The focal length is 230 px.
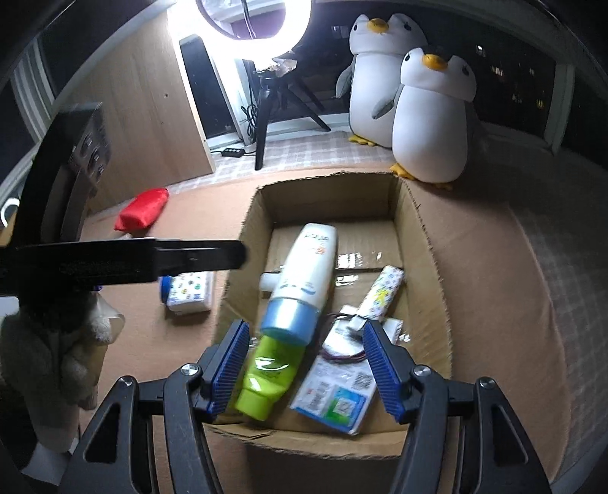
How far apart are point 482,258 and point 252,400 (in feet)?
0.944

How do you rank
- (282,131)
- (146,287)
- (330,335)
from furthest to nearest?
(282,131), (146,287), (330,335)

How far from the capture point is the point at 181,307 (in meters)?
0.244

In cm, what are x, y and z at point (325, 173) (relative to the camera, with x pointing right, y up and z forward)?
(3.3, 14.6, 36.1)

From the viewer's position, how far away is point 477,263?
8.72 inches

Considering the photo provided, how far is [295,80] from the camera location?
42.0 cm

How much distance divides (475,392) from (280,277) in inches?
7.20

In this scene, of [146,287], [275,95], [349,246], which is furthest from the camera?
[275,95]

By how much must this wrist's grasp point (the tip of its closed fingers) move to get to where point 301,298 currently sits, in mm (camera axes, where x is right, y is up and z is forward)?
(-4, 8, 64)

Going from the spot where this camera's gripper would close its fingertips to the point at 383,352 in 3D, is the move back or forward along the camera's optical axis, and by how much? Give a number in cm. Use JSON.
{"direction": "back", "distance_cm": 4.0}

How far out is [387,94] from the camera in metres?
0.279

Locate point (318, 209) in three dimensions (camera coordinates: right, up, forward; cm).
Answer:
(1.6, 6.7, 28.7)

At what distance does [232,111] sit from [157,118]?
172mm

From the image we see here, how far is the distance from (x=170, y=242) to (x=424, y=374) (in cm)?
12.8

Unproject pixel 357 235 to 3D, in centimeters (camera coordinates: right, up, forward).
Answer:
(6.2, 3.3, 27.0)

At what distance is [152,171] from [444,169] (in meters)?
0.601

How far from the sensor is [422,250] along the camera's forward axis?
0.613ft

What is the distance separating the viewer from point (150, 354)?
23.5cm

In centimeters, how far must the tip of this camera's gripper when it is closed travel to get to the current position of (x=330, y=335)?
7.8

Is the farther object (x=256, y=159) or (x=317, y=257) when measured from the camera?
(x=256, y=159)

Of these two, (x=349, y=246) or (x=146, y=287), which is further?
(x=146, y=287)

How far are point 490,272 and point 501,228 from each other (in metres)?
0.087

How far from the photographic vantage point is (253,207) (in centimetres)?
24.9

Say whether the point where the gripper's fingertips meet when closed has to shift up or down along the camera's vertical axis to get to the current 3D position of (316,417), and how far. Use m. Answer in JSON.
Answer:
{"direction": "down", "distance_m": 0.083}

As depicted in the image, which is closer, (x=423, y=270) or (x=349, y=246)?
(x=423, y=270)

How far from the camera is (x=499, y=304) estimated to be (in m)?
0.188

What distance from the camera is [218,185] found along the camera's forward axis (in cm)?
40.9
